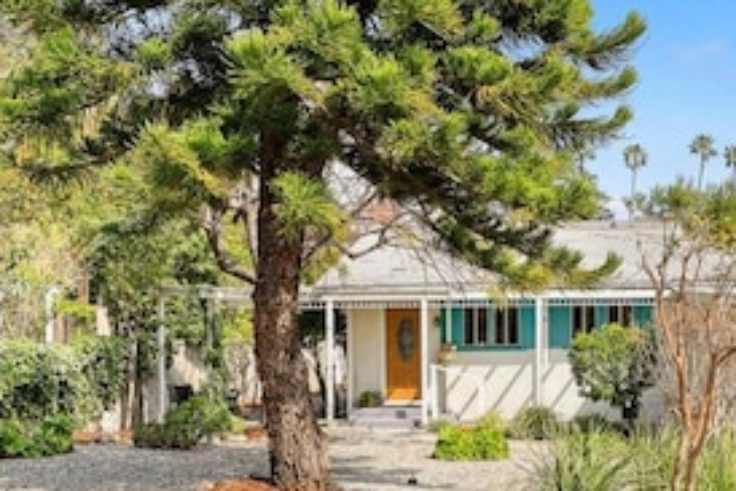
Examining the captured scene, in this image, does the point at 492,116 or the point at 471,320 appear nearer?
the point at 492,116

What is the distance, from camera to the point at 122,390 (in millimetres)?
19474

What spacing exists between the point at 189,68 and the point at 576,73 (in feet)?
10.7

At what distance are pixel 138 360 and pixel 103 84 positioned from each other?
11683mm

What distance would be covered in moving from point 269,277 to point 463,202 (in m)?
2.00

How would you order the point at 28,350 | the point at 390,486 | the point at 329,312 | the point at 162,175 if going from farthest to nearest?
the point at 329,312, the point at 28,350, the point at 390,486, the point at 162,175

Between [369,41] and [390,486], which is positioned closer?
[369,41]

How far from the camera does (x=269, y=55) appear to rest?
25.0 ft

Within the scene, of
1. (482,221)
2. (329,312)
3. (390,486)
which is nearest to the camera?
(482,221)

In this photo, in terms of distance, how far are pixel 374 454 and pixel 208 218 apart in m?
5.68

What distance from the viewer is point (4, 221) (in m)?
10.1

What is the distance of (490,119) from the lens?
8.98m

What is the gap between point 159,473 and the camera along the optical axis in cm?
1271

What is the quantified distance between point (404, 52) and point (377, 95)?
721mm

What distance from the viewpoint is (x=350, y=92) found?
7.67 metres

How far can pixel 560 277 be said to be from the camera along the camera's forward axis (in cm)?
994

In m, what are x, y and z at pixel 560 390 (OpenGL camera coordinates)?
(3.55, -2.67, -19.79)

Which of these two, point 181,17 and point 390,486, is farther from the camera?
point 390,486

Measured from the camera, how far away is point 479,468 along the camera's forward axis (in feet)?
43.9

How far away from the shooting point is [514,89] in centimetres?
832

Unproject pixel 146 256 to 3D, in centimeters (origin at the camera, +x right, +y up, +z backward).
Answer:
(-359, -17, -1828)

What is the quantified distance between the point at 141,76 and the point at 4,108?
3.47ft

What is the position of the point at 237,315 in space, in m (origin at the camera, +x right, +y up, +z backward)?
(-2.41, -1.31, -20.81)
